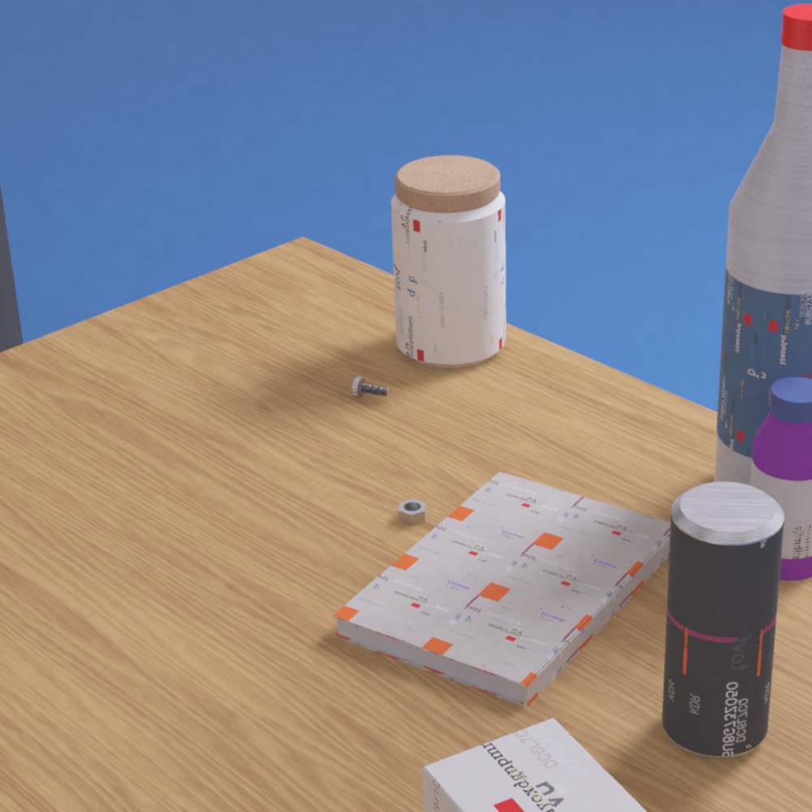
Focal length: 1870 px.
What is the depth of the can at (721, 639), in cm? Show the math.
Physical size ≈ 13.9 cm
Edges: (715, 758), (729, 482)
Size in pixels = √((729 − 715)² + (758 − 482)²) = 276 px
Depth = focal length × physical size / size in pixels = 1870 × 13.9 / 276 = 94.2 cm
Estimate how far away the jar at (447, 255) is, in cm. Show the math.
Physical size ≈ 14.7 cm
Edges: (447, 155), (449, 367)
Size in pixels = √((449 − 447)² + (367 − 155)²) = 212 px
Depth = focal length × physical size / size in pixels = 1870 × 14.7 / 212 = 129.7 cm
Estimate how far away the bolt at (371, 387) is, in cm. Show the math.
Physical size ≈ 2.3 cm
Edges: (352, 387), (385, 387)
Size in pixels = 385 − 352 = 33 px
Depth = focal length × physical size / size in pixels = 1870 × 2.3 / 33 = 130.3 cm
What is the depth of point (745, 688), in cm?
90.6
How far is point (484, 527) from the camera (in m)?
1.099
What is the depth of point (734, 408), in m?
1.104
